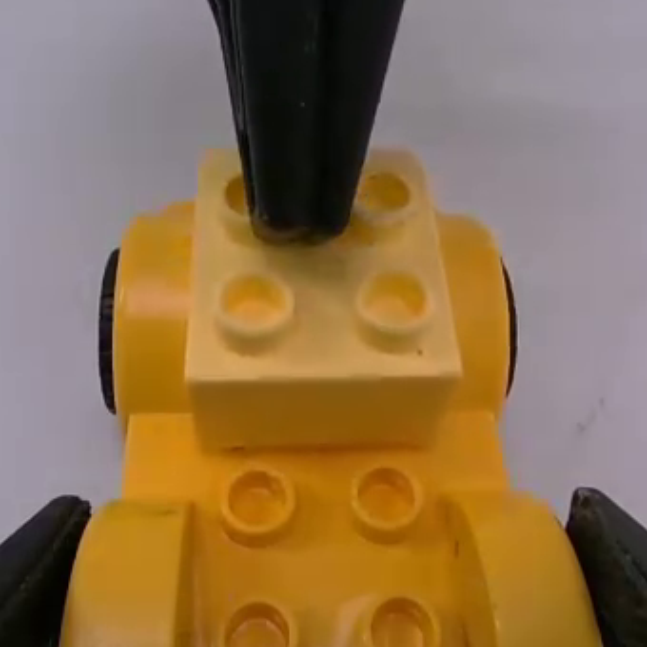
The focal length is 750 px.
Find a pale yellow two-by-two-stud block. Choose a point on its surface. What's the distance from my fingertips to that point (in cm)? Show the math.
Where the fingertips would meet: pixel (327, 537), depth: about 9.5 cm
Pale yellow two-by-two-stud block: pixel (324, 349), depth: about 8.8 cm
Ahead = object depth - fingertip depth = 8.8 - 9.5 = -0.7 cm
Right of the fingertips: about 0.0 cm
Down from the fingertips: about -2.5 cm
Distance = sqrt(ahead^2 + right^2 + down^2) = sqrt((-0.7)^2 + 0.0^2 + (-2.5)^2) = 2.6 cm
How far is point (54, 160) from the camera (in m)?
0.163
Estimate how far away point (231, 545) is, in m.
0.089
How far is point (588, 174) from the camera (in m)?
0.171
